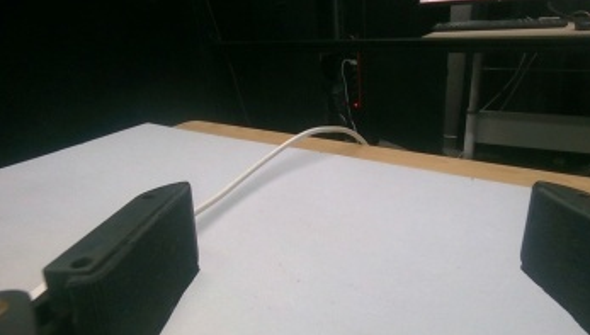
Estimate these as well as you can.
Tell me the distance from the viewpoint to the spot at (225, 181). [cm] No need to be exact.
45 cm
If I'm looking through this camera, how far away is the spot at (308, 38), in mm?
1633 mm
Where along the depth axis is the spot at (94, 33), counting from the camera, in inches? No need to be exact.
42 in
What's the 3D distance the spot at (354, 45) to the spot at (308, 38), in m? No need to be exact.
0.53 m
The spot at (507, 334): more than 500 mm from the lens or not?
no
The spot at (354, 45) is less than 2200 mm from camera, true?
yes
